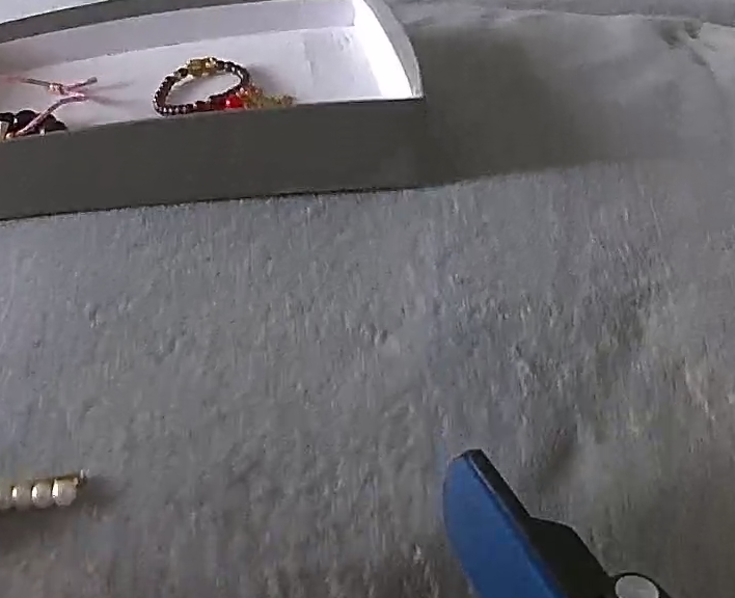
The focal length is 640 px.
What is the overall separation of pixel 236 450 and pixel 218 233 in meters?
0.093

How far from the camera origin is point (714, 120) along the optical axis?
29.8 centimetres

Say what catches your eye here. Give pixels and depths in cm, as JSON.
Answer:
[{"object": "pearl hair clip", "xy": [36, 495], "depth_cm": 13.4}, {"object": "grey shallow box", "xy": [110, 181], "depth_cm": 22.2}]

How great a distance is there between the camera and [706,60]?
373 millimetres

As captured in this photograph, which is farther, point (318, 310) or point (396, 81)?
point (396, 81)

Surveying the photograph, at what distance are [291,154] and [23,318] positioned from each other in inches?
4.32

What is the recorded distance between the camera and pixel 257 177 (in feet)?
0.752

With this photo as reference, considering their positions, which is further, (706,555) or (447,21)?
(447,21)

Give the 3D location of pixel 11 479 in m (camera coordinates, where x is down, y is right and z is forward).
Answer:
(0.047, -0.088, 0.140)

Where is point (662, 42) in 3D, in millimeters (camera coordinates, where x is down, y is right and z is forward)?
(-175, 221, 396)

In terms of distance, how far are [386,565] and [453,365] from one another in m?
0.062

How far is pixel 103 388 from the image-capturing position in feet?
0.542

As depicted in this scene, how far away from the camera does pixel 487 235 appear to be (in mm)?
219

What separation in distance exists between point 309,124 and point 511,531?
0.533 feet

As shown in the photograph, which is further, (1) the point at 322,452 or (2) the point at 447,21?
(2) the point at 447,21

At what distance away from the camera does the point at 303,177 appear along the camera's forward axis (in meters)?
0.232

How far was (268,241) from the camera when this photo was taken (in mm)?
216

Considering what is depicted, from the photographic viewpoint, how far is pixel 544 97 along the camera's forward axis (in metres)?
0.310
